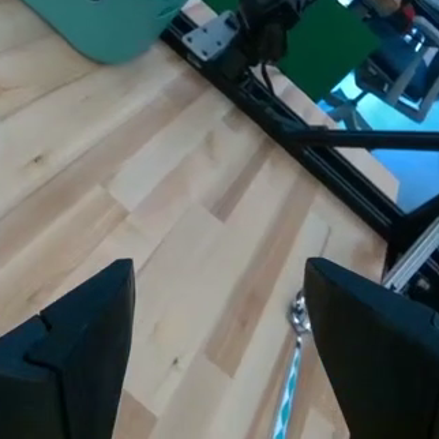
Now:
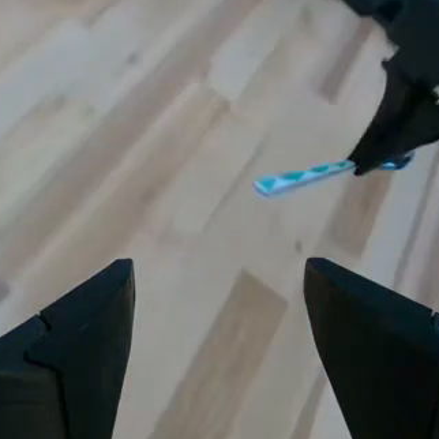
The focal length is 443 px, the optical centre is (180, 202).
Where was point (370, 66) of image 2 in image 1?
[260, 192]
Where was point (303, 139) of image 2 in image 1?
[192, 254]
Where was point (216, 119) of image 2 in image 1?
[112, 226]
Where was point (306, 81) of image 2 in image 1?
[202, 199]
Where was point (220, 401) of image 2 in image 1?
out of view
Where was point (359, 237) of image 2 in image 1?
[233, 356]
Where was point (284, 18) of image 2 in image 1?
[189, 139]
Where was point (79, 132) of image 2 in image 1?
out of view
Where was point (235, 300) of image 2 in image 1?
hidden
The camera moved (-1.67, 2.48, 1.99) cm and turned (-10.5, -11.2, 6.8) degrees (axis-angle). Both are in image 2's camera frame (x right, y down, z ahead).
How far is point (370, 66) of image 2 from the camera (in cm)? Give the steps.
In image 1: (260, 192)
Lens distortion: small
Without the rotation = (260, 192) rotated by (10.5, 11.2, -6.8) degrees = (350, 91)
Disparity in y = 91 - 66 = 25 px
Pixels from centre = 91 - 202 = -111 px
Depth = (focal length * move down - pixels from centre * move ahead) / disparity = (443 * 2.48 - (-111) * 1.99) / 25 = (1098.64 - (-220.89)) / 25 = 1319.53 / 25 = 52.8 cm
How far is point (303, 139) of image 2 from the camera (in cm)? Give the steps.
In image 1: (192, 254)
Lens distortion: small
Without the rotation = (192, 254) rotated by (10.5, 11.2, -6.8) degrees = (281, 166)
Disparity in y = 166 - 139 = 27 px
Pixels from centre = 166 - 202 = -36 px
Depth = (focal length * move down - pixels from centre * move ahead) / disparity = (443 * 2.48 - (-36) * 1.99) / 27 = (1098.64 - (-71.64)) / 27 = 1170.28 / 27 = 43.3 cm
